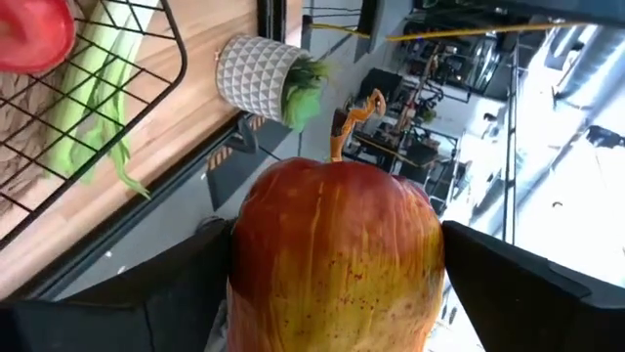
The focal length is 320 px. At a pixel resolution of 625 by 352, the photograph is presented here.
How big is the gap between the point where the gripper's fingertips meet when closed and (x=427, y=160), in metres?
5.295

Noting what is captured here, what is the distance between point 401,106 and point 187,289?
5655 mm

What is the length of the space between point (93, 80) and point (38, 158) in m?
0.097

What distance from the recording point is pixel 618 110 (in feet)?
13.192

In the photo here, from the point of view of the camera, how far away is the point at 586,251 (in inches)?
156.43

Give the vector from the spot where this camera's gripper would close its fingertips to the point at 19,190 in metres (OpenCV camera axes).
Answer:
(-0.313, -0.006, 0.215)

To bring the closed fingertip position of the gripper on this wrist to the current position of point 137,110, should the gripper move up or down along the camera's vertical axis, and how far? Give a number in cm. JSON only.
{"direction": "up", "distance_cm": 10.8}

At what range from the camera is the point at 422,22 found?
124.1cm

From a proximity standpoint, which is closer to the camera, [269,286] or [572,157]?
[269,286]

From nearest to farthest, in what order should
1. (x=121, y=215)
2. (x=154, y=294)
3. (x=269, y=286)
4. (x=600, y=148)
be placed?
(x=154, y=294)
(x=269, y=286)
(x=121, y=215)
(x=600, y=148)

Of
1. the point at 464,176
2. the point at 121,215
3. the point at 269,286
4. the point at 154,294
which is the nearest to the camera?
the point at 154,294

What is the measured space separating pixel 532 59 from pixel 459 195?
230.5 centimetres

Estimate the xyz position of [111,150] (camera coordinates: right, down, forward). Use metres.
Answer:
(-0.253, -0.035, 0.400)

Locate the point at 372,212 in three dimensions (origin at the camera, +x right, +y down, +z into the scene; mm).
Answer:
(17, 10, 89)

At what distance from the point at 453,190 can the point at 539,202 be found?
1.178 metres

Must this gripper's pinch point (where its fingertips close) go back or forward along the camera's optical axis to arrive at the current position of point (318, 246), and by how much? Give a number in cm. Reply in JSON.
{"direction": "back", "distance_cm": 2.7}

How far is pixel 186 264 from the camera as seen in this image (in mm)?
73

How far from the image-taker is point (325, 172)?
0.097 m

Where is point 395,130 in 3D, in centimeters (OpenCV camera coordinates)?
(142.7, -78.8, 529.2)

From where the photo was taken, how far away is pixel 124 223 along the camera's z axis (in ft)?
1.511

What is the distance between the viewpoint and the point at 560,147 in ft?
14.989

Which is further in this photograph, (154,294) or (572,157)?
(572,157)

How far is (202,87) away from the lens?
1.720 ft

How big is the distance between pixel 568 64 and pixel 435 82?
1821 mm

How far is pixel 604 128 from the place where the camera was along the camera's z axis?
414.9 centimetres

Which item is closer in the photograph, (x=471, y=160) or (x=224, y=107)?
(x=224, y=107)

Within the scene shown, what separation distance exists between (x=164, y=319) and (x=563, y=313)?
79 millimetres
